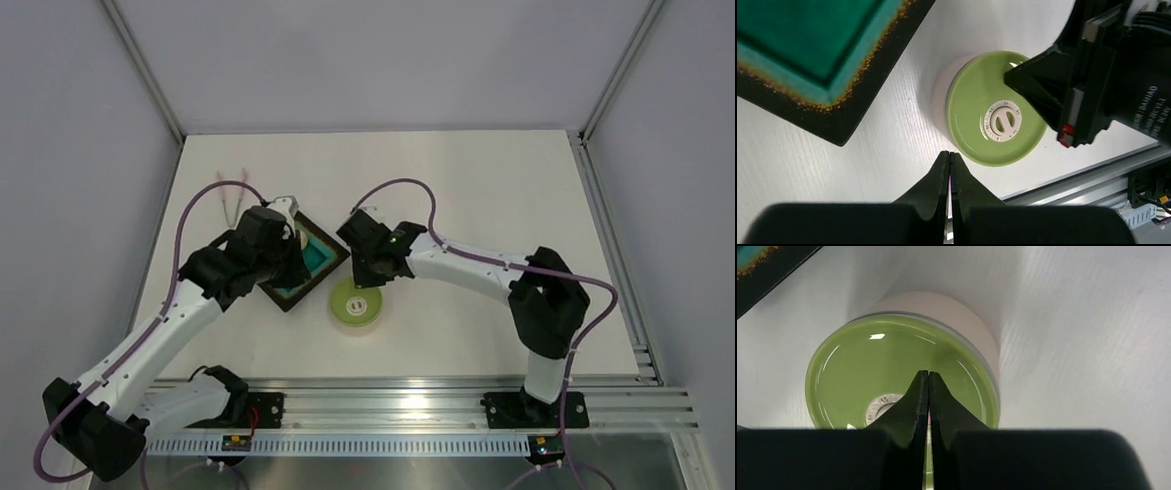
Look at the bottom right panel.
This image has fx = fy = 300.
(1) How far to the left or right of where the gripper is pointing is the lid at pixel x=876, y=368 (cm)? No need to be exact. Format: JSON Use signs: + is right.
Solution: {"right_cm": -3}
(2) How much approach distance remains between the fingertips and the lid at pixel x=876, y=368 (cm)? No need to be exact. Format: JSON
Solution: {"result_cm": 1}
